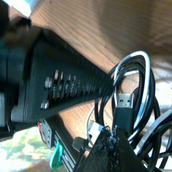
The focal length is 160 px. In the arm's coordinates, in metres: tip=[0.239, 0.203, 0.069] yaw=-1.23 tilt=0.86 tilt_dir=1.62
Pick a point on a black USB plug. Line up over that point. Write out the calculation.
Black USB plug: pixel (123, 103)
Where the gripper would land: (128, 132)
Gap right in the picture ≈ -0.012 m
Gap up in the picture ≈ 0.017 m
Picture right, in the arm's axes = (cos(yaw), sin(yaw)) = (cos(-1.23), sin(-1.23)) = (0.334, -0.942)
Picture up, in the arm's axes = (-sin(yaw), cos(yaw)) = (0.942, 0.334)
Move = gap right × picture right + gap up × picture up = -0.012 × (0.334, -0.942) + 0.017 × (0.942, 0.334) = (0.012, 0.017) m
Target = tip + move = (0.239, 0.203) + (0.012, 0.017) = (0.251, 0.220) m
Distance to move = √(0.012² + 0.017²) = 0.021 m
Lined up already (within 0.02 m)? 0.021 ≥ 0.02, so no
